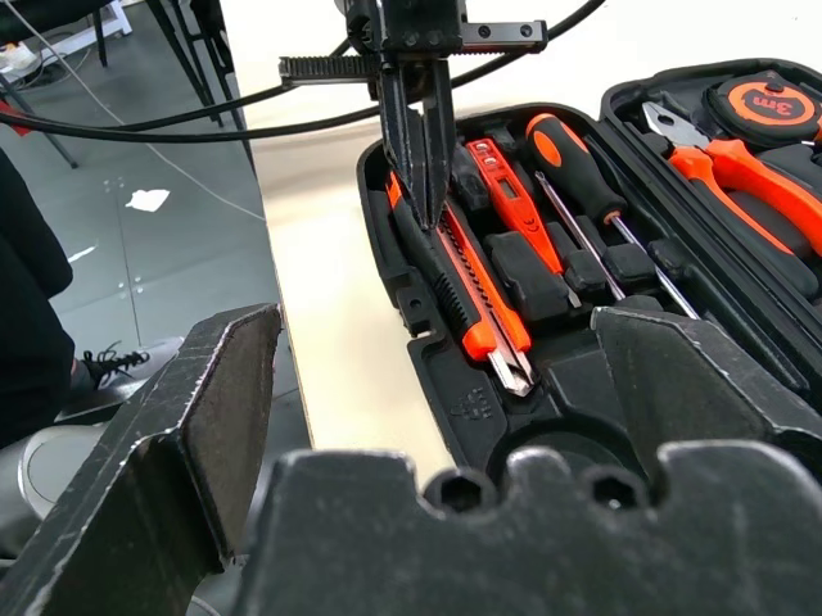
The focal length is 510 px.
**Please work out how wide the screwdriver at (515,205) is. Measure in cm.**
1.8 cm.

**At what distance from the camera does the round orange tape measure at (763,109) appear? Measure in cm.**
28.3 cm.

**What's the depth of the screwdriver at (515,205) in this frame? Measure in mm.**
256 mm.

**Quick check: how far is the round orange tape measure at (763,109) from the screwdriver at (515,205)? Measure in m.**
0.158 m.

